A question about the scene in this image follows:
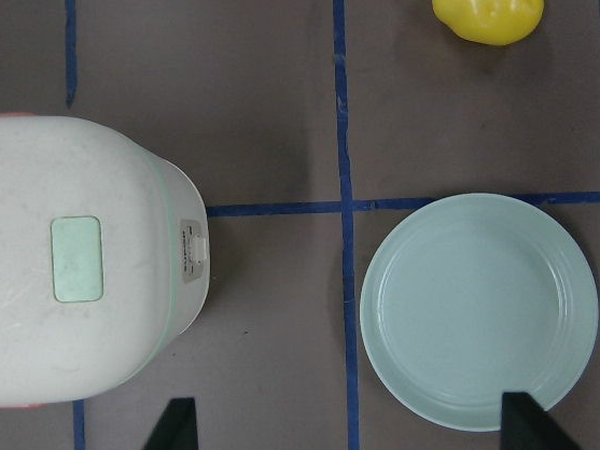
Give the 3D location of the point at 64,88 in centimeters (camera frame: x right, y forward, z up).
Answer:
(-21.5, 46.0, 12.4)

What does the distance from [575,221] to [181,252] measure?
0.343 m

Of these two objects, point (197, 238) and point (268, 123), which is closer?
point (197, 238)

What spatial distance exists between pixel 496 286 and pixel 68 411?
15.70 inches

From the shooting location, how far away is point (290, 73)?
0.452 meters

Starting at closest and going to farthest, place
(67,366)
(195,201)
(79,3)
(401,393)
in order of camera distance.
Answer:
(67,366) < (195,201) < (401,393) < (79,3)

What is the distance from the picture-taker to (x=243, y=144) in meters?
0.453

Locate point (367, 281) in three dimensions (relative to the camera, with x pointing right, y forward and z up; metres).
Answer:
(0.058, 0.427, -0.048)

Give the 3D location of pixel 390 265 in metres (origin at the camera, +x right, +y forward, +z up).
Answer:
(0.078, 0.432, -0.035)

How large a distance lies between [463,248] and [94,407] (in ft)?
1.181

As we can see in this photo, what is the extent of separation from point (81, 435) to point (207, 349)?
0.139 metres

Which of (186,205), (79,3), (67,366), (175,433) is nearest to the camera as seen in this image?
(175,433)

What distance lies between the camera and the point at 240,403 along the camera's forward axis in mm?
451

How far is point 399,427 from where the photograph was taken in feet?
1.462

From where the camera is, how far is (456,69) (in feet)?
1.463

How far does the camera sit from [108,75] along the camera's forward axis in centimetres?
45.8

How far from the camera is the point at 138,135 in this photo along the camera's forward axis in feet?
1.498

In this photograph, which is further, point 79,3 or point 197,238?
point 79,3

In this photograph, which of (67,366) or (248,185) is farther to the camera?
(248,185)

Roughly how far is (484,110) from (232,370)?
325mm

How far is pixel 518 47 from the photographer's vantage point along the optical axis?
444 mm

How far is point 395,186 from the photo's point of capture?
1.469 feet

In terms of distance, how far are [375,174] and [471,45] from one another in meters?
0.144
